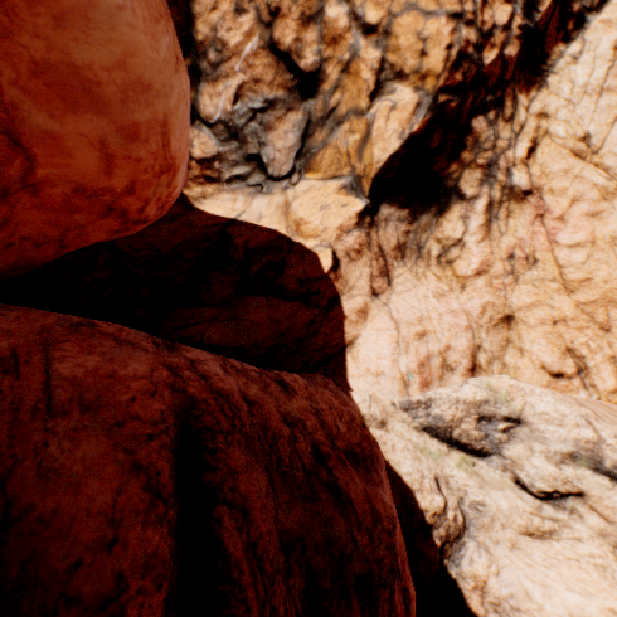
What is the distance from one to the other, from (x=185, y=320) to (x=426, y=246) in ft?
27.9

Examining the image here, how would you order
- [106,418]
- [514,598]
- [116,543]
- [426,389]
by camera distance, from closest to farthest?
1. [116,543]
2. [106,418]
3. [514,598]
4. [426,389]

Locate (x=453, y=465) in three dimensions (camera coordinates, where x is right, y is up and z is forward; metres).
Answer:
(3.10, -3.34, 8.70)

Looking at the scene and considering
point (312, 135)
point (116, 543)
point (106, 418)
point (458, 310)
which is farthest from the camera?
point (312, 135)

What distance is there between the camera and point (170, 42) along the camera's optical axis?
4878mm

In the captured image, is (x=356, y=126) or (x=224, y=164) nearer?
(x=356, y=126)

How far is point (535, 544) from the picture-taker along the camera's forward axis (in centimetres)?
781

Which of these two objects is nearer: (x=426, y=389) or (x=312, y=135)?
(x=426, y=389)

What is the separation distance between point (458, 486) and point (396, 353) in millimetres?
3448

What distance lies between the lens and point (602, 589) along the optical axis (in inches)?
275

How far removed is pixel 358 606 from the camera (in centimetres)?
434

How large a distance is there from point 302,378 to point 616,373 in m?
11.1

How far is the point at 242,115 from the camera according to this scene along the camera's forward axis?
582 inches

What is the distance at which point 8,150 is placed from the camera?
12.1 feet

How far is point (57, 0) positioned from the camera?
126 inches

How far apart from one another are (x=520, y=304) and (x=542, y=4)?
976 centimetres

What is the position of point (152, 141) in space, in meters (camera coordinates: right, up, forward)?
(-2.04, 2.19, 5.22)

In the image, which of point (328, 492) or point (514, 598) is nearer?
point (328, 492)

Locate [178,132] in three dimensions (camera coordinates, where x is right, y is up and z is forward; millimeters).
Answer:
(-1901, 2564, 5809)

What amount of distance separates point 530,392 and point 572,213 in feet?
25.5

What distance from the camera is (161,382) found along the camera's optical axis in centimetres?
472

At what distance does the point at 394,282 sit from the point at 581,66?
1024cm

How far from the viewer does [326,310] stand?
1059cm
